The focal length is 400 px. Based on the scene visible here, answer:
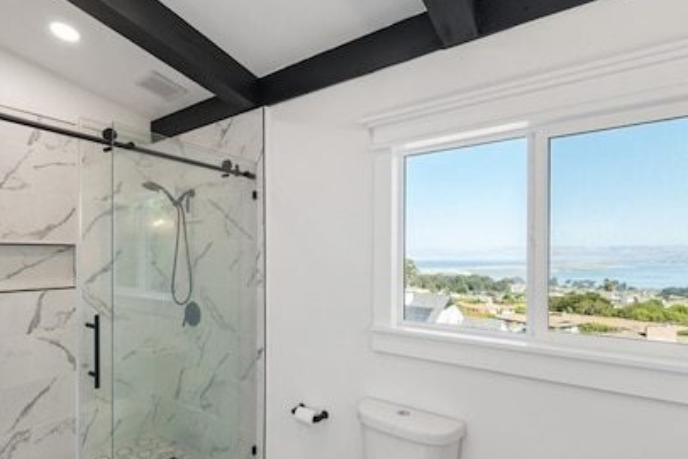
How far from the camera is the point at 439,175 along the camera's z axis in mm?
1844

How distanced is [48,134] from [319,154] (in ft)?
5.52

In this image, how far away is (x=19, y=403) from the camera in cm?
195

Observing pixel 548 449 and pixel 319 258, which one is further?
pixel 319 258

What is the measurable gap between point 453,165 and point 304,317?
39.1 inches

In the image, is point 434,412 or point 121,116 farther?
point 121,116

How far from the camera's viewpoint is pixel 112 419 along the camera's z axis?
152 cm

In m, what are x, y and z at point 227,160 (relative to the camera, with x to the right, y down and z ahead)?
(-0.66, -0.38, 2.13)

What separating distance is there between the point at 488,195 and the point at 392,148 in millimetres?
440

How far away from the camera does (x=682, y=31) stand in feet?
4.59

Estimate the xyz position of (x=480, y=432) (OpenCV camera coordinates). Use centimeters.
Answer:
(50, 78, 155)

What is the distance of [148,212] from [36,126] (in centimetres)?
92

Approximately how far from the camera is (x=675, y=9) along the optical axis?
1411mm

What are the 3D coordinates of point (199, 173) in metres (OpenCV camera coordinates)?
(-0.77, -0.29, 2.00)

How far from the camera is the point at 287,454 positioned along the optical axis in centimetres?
200

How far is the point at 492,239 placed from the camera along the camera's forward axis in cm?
172

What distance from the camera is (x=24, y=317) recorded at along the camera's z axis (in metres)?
2.02

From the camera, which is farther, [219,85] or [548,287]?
[219,85]

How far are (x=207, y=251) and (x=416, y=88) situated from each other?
126 centimetres

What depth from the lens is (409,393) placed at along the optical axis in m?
1.69

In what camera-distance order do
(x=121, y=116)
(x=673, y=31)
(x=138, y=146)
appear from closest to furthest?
(x=673, y=31) → (x=138, y=146) → (x=121, y=116)

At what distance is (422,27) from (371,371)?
1466 millimetres

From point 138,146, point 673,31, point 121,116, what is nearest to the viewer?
point 673,31
